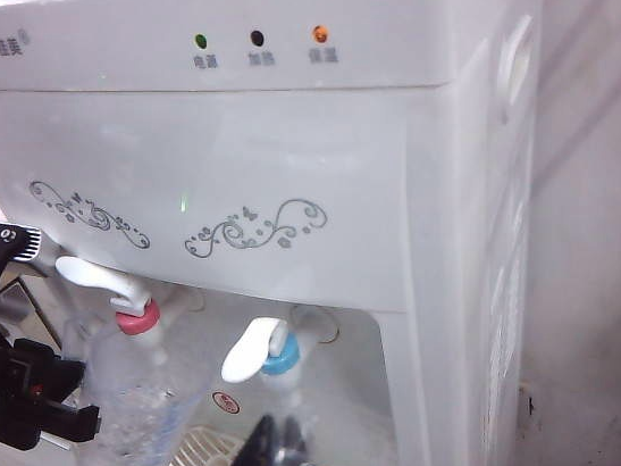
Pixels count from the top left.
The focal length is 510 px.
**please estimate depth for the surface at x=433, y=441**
It's about 24.6 centimetres away.

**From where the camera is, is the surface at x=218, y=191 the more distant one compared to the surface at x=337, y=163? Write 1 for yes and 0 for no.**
1

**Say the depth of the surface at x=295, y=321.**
Its depth is about 27.3 centimetres.

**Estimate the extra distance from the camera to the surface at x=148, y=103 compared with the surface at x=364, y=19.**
5.7 centimetres more distance.

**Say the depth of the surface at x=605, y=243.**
I'd say 41.8 centimetres.

